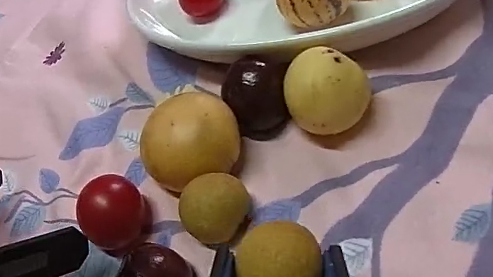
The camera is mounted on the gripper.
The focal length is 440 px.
Q1. Name the side of the large matte yellow fruit seen at (190,139) where the pale yellow fruit seen at (327,88) isn't, left or right.
A) left
B) right
A1. A

Q2. On a mirror-reversed display of this view, which side of the red tomato seen at (108,210) would the small dull-yellow fruit seen at (213,207) show up on, right or left?
A) right
B) left
A2. B

Q3. Quick one: tapping the pale yellow fruit seen at (327,88) to move it nearer the red tomato seen at (108,210). right or left side, as seen in the image?
A) right
B) left
A3. A

